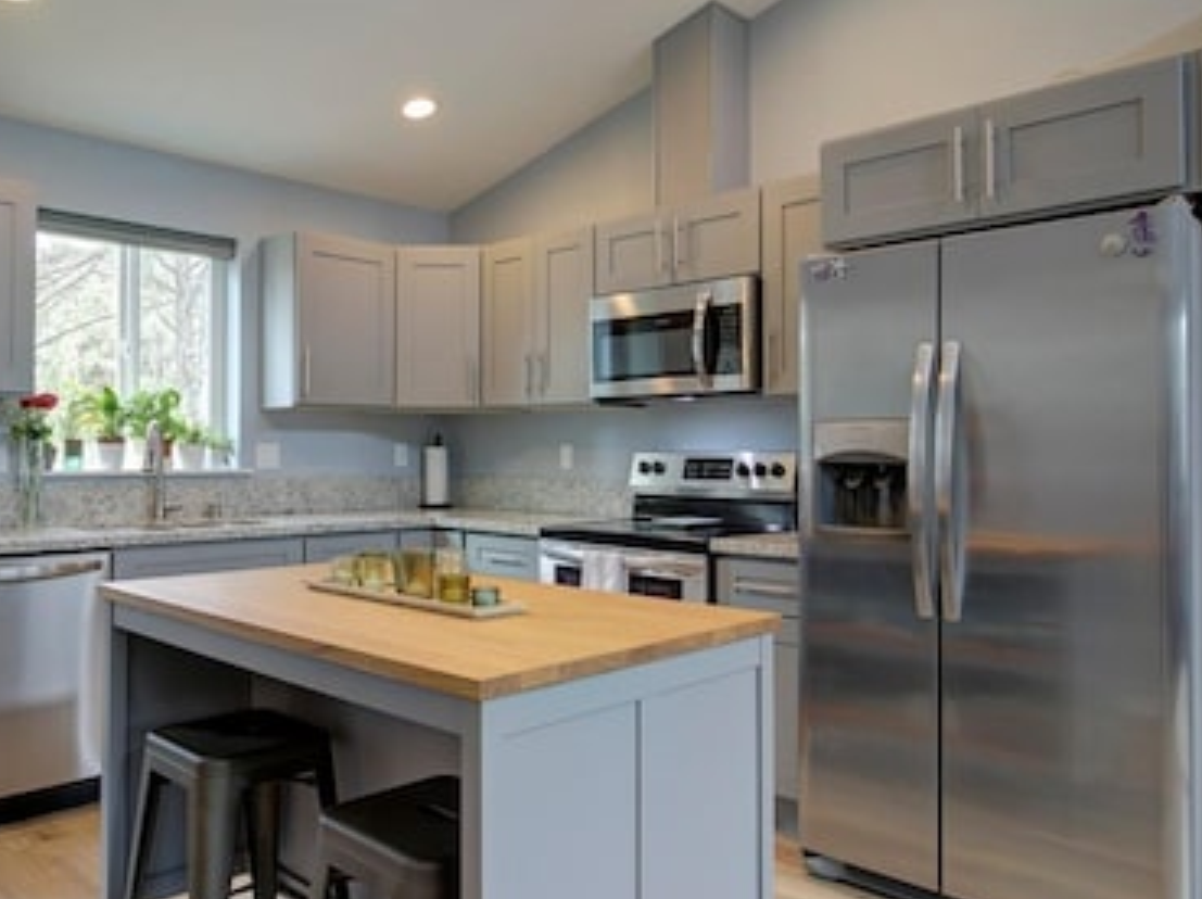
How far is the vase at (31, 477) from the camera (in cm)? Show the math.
Edges: (33, 439), (26, 529)
Real size ≈ 35.1 cm
Apparent size = √((33 - 26)² + (529 - 439)²) = 90 px
Focal length ≈ 980 px
Distance from the camera = focal length × real size / apparent size = 980 × 35.1 / 90 = 382.2 cm
